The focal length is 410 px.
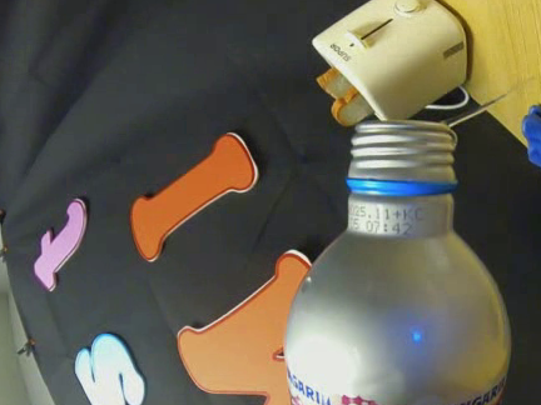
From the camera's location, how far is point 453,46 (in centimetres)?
42.8

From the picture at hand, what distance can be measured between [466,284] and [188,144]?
68.4 centimetres

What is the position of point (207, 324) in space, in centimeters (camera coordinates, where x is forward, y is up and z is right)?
(64.3, -22.5, -11.5)

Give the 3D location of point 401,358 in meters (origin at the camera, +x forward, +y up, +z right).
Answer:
(0.075, -0.037, 0.027)

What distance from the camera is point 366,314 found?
0.082 meters

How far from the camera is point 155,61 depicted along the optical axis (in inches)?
26.55

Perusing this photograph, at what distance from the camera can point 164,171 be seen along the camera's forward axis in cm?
74.7

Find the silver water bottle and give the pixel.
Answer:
[397,351]

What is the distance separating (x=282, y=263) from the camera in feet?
2.020

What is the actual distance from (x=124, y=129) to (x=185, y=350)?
475 mm

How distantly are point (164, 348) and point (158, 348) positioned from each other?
18mm

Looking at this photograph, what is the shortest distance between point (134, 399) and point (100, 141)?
580mm

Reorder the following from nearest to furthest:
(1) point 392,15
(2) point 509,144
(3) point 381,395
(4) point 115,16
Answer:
(3) point 381,395 → (1) point 392,15 → (2) point 509,144 → (4) point 115,16

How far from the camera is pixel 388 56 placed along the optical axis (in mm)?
427

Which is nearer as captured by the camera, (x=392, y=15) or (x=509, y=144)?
(x=392, y=15)

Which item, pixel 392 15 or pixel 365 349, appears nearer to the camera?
pixel 365 349

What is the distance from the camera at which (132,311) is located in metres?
0.759

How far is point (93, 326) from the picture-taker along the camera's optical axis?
80.5cm
